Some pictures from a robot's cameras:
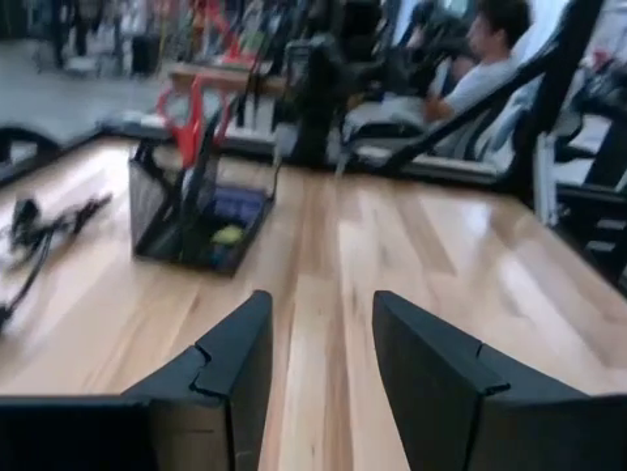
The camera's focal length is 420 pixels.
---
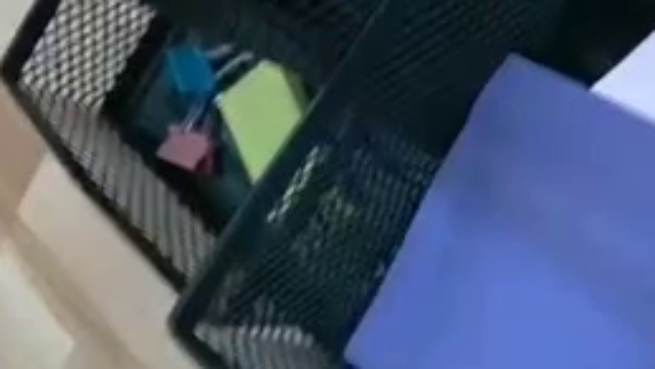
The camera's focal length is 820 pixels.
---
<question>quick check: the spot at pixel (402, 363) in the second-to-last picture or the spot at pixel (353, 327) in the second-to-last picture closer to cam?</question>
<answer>The spot at pixel (402, 363) in the second-to-last picture</answer>
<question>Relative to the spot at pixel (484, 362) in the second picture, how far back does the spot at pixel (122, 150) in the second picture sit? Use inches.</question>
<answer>3.0 inches</answer>
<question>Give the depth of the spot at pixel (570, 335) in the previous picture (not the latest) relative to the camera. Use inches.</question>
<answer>15.4 inches</answer>
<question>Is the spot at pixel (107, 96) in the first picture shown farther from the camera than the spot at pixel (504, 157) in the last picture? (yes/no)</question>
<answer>Yes</answer>
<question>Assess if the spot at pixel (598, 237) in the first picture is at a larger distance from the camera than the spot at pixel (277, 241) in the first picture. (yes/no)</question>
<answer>Yes</answer>
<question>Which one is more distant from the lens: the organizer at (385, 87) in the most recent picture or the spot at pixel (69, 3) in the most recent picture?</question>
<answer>The spot at pixel (69, 3) in the most recent picture</answer>
